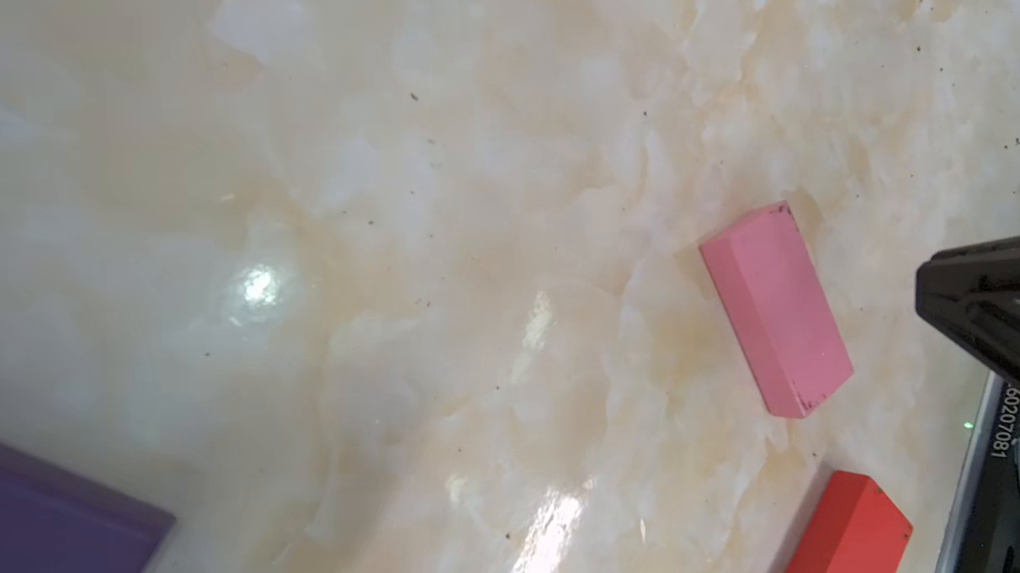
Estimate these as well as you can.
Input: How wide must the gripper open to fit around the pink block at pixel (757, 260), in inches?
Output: 1.3 inches
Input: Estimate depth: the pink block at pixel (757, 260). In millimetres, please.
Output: 174 millimetres
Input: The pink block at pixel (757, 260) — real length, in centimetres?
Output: 6.1 centimetres
